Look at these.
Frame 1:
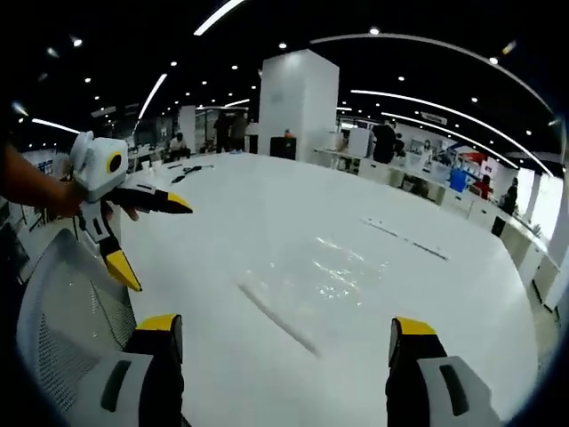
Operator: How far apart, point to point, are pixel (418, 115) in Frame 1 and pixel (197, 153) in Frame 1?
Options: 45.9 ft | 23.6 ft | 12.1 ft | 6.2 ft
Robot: 23.6 ft
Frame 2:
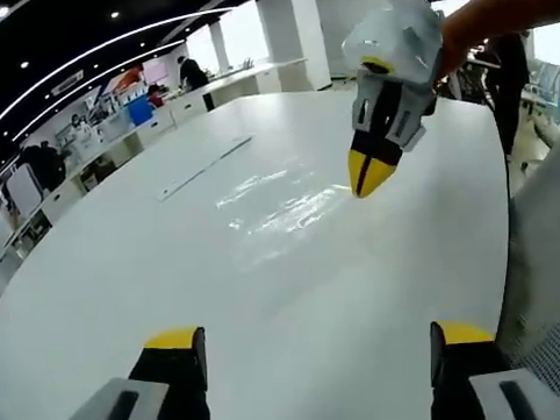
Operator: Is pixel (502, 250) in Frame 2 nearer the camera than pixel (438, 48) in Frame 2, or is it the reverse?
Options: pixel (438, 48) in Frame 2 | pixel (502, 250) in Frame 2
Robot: pixel (438, 48) in Frame 2
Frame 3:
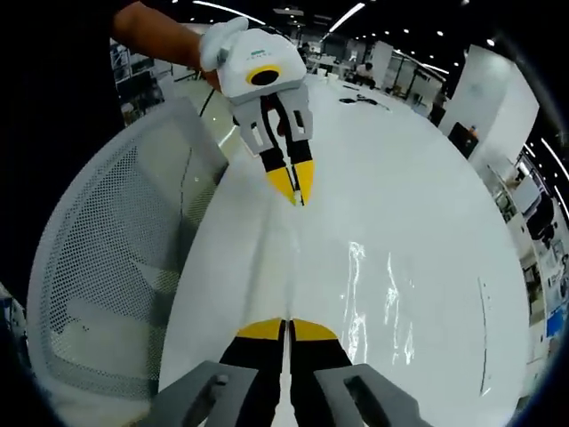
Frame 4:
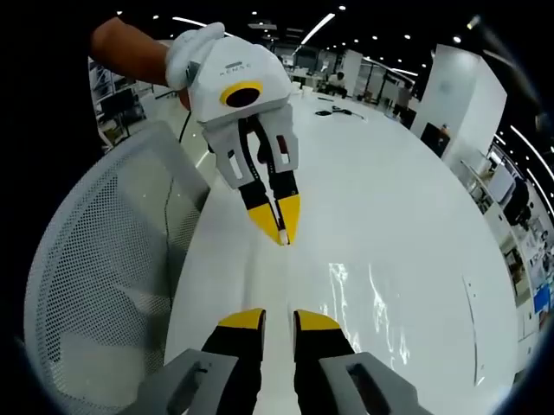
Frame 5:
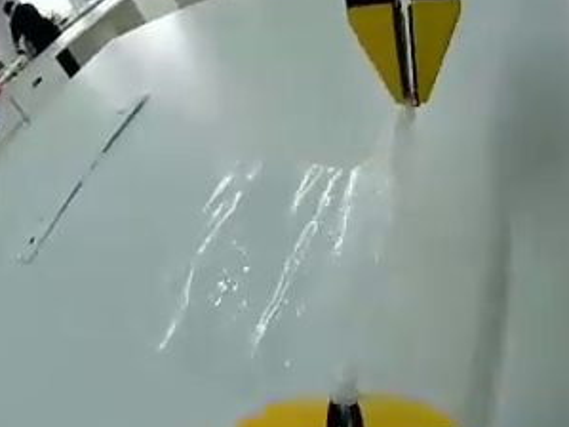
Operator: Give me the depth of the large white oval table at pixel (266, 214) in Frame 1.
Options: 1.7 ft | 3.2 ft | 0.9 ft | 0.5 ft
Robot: 1.7 ft
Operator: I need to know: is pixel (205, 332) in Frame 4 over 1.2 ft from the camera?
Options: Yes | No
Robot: No
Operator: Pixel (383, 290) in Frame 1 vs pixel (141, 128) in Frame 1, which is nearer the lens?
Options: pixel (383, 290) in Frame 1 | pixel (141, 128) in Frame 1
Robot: pixel (383, 290) in Frame 1
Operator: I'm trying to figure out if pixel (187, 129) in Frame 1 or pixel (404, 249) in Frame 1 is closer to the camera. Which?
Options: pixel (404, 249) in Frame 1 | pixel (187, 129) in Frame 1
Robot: pixel (404, 249) in Frame 1
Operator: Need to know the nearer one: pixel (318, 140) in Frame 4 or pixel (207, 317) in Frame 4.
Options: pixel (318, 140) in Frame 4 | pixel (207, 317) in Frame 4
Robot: pixel (207, 317) in Frame 4
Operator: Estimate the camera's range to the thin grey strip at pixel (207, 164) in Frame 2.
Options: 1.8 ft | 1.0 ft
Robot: 1.8 ft
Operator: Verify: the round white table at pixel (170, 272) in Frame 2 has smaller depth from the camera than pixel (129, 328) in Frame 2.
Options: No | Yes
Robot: No
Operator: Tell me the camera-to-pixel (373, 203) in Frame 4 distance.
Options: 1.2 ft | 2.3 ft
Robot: 1.2 ft
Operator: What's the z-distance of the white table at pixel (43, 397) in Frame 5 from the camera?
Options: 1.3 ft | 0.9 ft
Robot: 0.9 ft
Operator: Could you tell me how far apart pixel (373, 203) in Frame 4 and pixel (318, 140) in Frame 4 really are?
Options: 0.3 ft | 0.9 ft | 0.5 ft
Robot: 0.9 ft
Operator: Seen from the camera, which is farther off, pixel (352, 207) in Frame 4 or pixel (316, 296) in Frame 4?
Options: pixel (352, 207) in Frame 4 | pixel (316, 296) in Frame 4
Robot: pixel (352, 207) in Frame 4
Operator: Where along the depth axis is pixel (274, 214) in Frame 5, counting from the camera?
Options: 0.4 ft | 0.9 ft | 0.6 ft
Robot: 0.9 ft
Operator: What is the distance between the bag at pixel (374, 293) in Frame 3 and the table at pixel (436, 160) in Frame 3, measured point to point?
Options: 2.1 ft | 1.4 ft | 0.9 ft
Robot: 2.1 ft
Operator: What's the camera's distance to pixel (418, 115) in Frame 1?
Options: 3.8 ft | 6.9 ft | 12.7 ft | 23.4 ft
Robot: 12.7 ft
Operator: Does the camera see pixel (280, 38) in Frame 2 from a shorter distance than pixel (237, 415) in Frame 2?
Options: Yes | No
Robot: No
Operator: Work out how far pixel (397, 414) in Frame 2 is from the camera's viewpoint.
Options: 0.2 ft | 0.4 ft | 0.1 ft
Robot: 0.4 ft
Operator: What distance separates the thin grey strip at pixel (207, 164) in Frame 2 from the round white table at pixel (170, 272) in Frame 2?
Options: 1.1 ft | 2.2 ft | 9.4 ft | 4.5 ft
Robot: 1.1 ft
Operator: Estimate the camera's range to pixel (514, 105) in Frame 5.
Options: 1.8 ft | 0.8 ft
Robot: 0.8 ft
